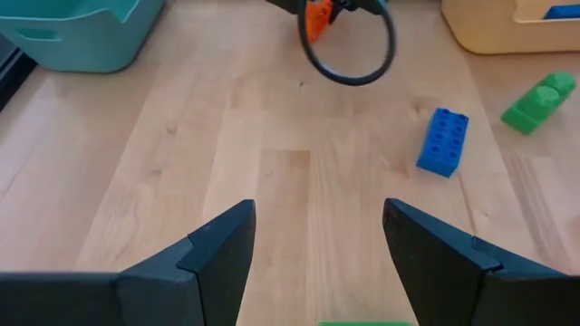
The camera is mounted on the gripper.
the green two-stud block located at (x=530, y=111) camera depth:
28.1 centimetres.
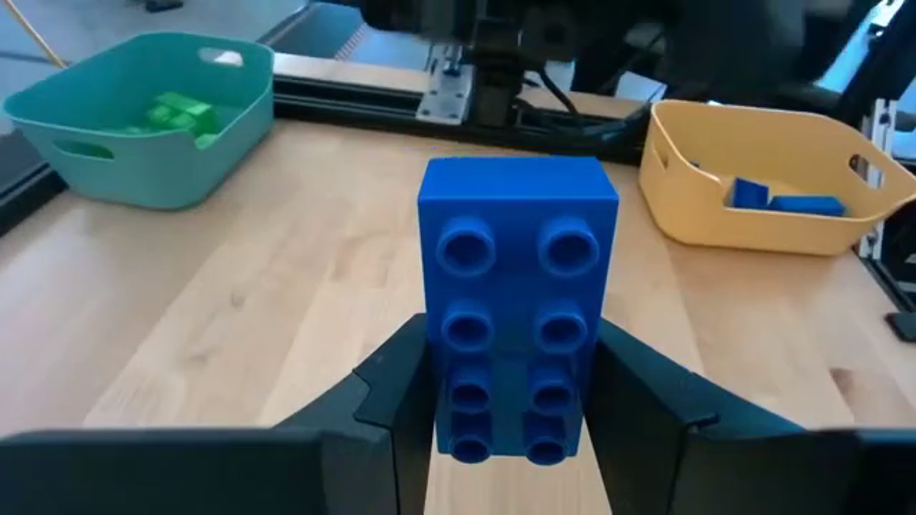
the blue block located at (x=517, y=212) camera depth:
7.3 centimetres.
